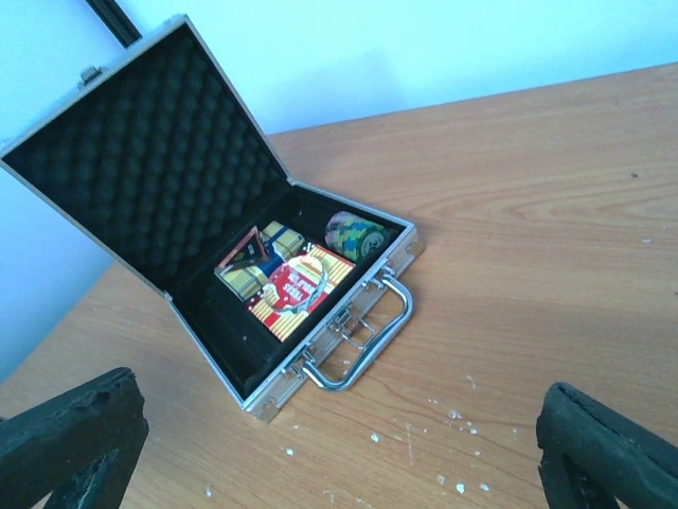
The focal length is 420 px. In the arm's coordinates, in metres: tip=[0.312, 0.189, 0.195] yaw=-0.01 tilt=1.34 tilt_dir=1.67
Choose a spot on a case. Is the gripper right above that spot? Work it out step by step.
Case: pixel (152, 158)
Where the gripper would land: below the image
Offset right in the image: about -0.214 m
Offset up in the image: about 0.300 m
Image right, in the arm's axes = (cos(yaw), sin(yaw)) = (cos(-0.01), sin(-0.01)) = (1.000, -0.010)
Image up, in the arm's axes = (-sin(yaw), cos(yaw)) = (0.010, 1.000)
Move = offset right * image right + offset up * image up = -0.214 * (1.000, -0.010) + 0.300 * (0.010, 1.000) = (-0.211, 0.302) m
New position = tip + move = (0.312, 0.189) + (-0.211, 0.302) = (0.101, 0.491) m
Length of the move = sqrt((-0.211)^2 + 0.302^2) = 0.368 m
Lined up (within 0.02 m)? 0.368 >= 0.02, so no
